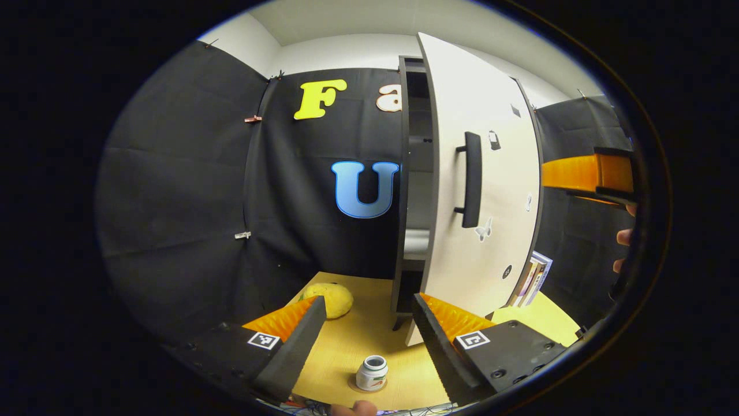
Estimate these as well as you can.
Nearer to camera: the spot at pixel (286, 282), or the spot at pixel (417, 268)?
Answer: the spot at pixel (417, 268)
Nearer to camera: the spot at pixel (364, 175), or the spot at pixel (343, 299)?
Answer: the spot at pixel (343, 299)
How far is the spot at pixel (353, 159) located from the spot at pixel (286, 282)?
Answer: 0.940 meters
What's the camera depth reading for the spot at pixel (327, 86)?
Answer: 0.826 meters
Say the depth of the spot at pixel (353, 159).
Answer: 0.895 meters
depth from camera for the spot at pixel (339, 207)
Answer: 0.931 meters
